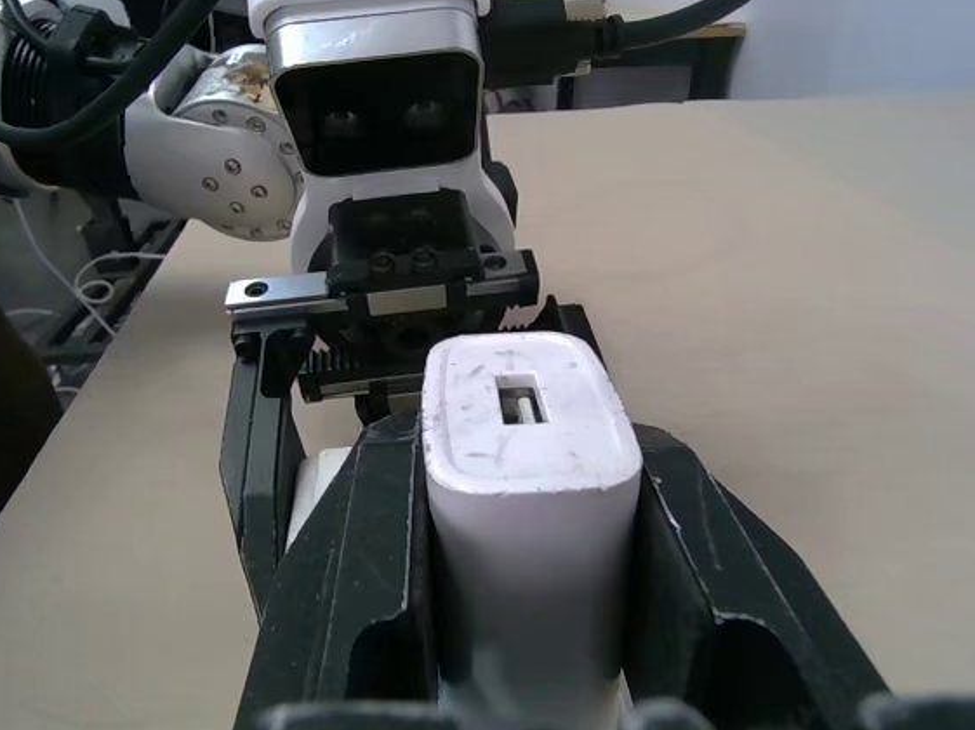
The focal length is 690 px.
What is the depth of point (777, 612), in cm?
5.9
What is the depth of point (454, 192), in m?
0.170
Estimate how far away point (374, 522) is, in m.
0.066
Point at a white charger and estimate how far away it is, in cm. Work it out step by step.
Position in the image: (527, 431)
Endpoints: (440, 550), (628, 547)
Size in pixels = sqrt((628 - 440)^2 + (550 - 547)^2) = 188 px
Physical size: about 1.9 cm
Distance from the camera = focal length * physical size / size in pixels = 690 * 1.9 / 188 = 7.0 cm
